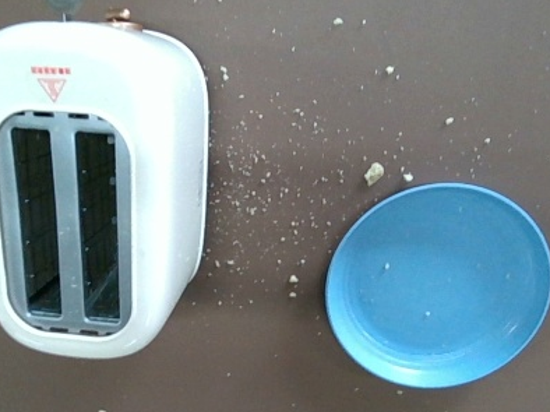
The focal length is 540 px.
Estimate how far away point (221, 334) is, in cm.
54.5
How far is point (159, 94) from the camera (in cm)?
32.6
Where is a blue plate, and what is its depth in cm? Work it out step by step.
Location: (441, 278)
Opposite edges: (337, 337), (541, 234)
Size in pixels = √((541 - 337)² + (337 - 234)²) = 229 px
Actual size ≈ 19.6 cm
Depth = focal length × actual size / size in pixels = 540 × 19.6 / 229 = 46.2 cm
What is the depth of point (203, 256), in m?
0.518
